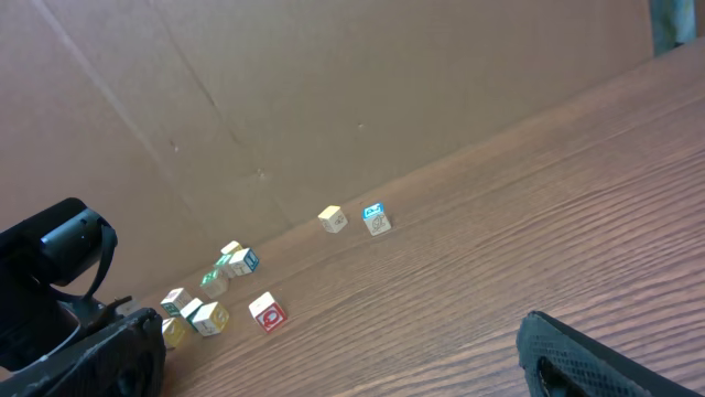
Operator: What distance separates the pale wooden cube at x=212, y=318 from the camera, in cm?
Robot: Around 46.8cm.
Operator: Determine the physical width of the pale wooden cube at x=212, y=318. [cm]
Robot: Around 4.3cm.
